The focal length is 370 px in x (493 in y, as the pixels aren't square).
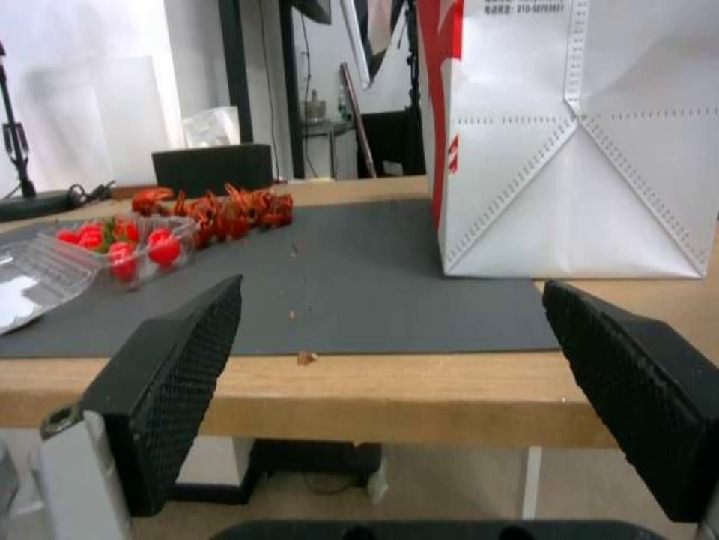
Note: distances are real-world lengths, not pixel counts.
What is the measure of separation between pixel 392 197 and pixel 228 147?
369 millimetres

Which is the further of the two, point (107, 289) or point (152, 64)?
point (152, 64)

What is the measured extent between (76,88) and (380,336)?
3.269ft

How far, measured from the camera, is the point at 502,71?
0.861 feet

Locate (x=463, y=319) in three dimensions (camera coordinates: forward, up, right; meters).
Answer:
(0.240, -0.024, 0.067)

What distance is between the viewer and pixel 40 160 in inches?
35.60

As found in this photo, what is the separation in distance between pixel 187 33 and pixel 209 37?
8.8 centimetres

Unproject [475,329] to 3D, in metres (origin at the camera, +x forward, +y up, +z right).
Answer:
(0.227, -0.027, 0.071)

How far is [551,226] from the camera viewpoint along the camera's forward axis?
27.9 cm

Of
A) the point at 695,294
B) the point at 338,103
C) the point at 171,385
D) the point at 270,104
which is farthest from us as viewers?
the point at 338,103

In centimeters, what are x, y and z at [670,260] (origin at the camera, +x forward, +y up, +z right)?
(27.2, 0.7, 23.4)

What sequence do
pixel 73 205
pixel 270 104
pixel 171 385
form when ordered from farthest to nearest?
pixel 270 104 → pixel 73 205 → pixel 171 385

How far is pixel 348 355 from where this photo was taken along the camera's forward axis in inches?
8.42

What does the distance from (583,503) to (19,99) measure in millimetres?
1711

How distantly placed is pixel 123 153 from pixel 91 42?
19.6 cm

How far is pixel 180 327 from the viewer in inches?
3.46

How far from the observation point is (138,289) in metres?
0.345

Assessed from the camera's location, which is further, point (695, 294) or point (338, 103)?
point (338, 103)

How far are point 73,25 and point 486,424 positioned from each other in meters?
1.075

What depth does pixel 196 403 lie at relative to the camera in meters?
0.089

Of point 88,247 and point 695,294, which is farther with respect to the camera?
point 88,247

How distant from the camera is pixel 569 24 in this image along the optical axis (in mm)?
248

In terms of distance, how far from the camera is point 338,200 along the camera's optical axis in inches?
25.18
